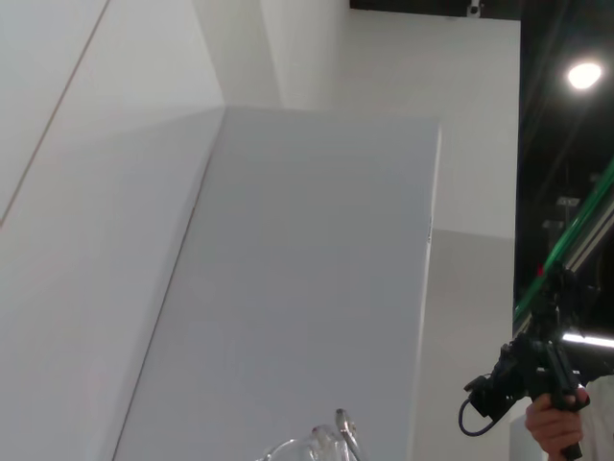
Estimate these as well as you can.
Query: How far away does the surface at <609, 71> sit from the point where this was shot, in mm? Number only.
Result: 4210
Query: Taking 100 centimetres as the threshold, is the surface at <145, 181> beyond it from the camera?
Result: No
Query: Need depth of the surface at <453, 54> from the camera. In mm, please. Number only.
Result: 2681
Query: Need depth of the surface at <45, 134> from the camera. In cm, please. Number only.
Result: 57.2
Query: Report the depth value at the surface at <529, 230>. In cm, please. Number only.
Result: 570.9
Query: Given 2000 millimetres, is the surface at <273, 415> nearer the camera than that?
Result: Yes
